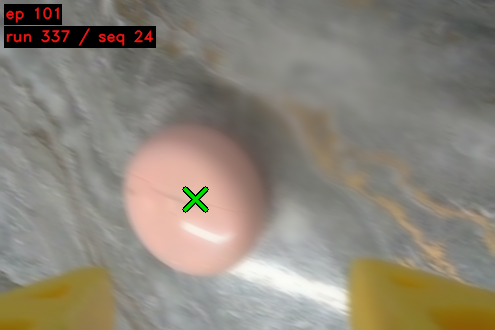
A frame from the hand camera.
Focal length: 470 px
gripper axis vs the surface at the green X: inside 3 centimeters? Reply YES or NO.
YES.

